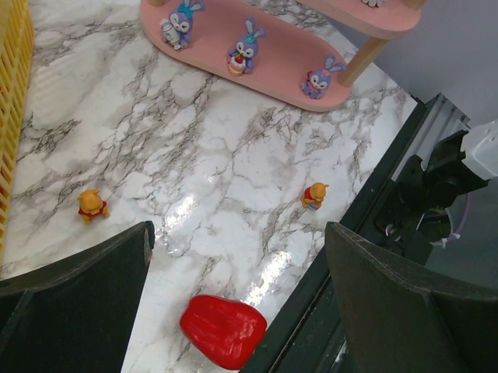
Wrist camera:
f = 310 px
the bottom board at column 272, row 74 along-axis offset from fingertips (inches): 16.2
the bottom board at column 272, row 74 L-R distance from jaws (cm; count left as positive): -4.4
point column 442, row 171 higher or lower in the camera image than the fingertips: higher
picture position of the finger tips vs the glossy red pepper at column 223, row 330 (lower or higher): higher
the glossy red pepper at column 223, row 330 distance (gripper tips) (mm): 219
